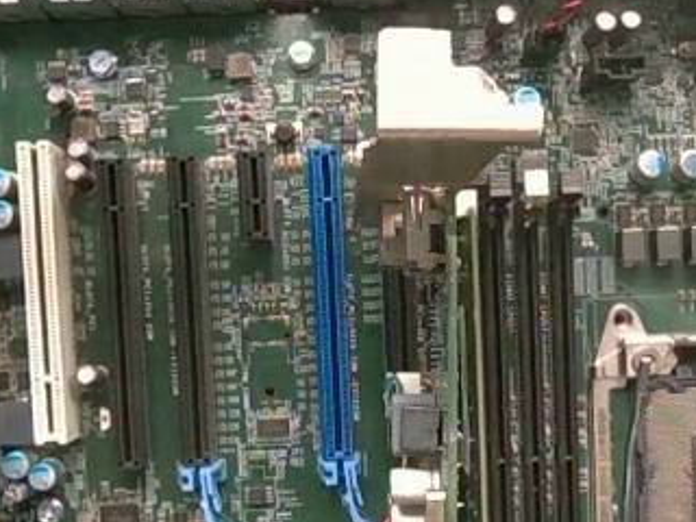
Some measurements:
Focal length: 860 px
| the motherboard seen at (212, 268) distance to camera | 10.1 inches |
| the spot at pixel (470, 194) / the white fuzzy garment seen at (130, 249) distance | Not visible |
| camera range to the spot at pixel (579, 5) | 10.3 inches |
